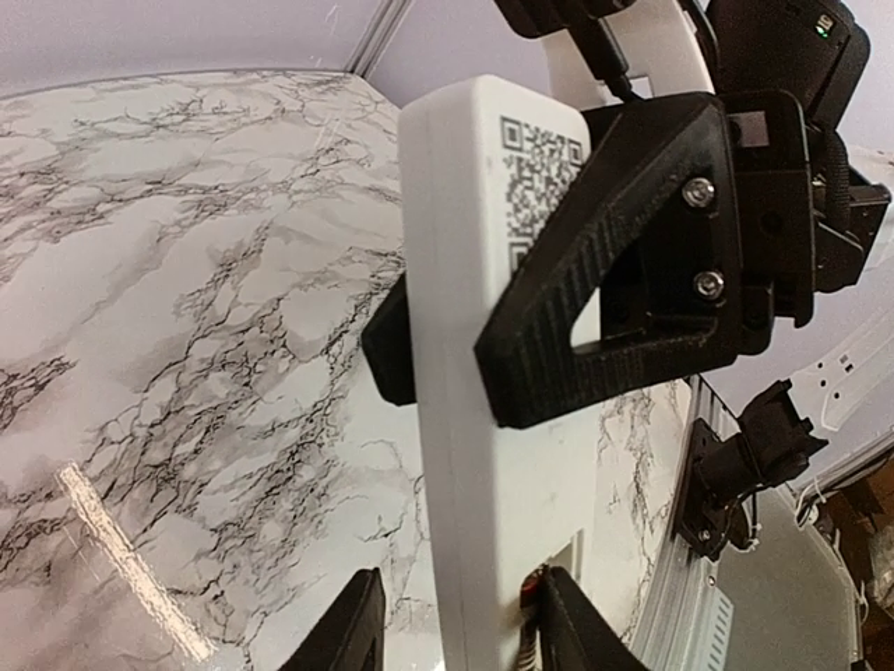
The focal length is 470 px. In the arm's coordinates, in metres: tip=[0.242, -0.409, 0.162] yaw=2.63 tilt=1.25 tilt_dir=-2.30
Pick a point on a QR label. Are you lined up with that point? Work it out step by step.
QR label: pixel (541, 160)
Spot straight below the gripper: (460, 590)
Error right in the picture: about -0.026 m (as if seen from straight overhead; perspective puts the point's pixel right of the landing spot)
Error up in the picture: about 0.046 m
Picture right, in the arm's axes = (cos(yaw), sin(yaw)) = (cos(2.63), sin(2.63)) = (-0.872, 0.490)
Picture up, in the arm's axes = (-sin(yaw), cos(yaw)) = (-0.490, -0.872)
Move = error right * picture right + error up * picture up = -0.026 * (-0.872, 0.490) + 0.046 * (-0.490, -0.872) = (0.000, -0.053) m
Target = tip + move = (0.242, -0.409) + (0.000, -0.053) = (0.242, -0.462) m
Length of the move = sqrt(0.000^2 + (-0.053)^2) = 0.053 m
Lined up (within 0.02 m)? 0.053 >= 0.02, so no
